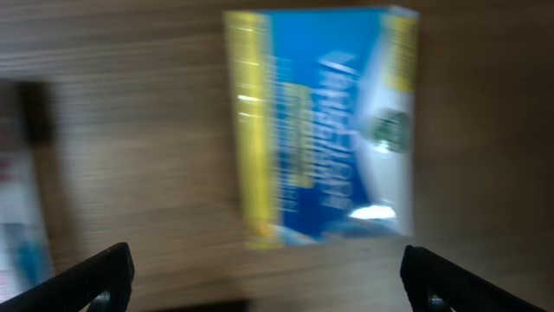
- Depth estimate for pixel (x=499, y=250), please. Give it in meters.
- about 0.195 meters
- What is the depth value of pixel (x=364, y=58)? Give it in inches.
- about 5.2 inches
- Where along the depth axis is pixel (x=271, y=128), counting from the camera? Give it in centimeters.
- about 13.5 centimeters
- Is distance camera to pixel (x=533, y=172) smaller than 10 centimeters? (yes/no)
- no
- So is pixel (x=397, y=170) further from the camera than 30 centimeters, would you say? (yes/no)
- no
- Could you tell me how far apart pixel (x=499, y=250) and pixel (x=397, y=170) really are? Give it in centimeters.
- about 12.2 centimeters
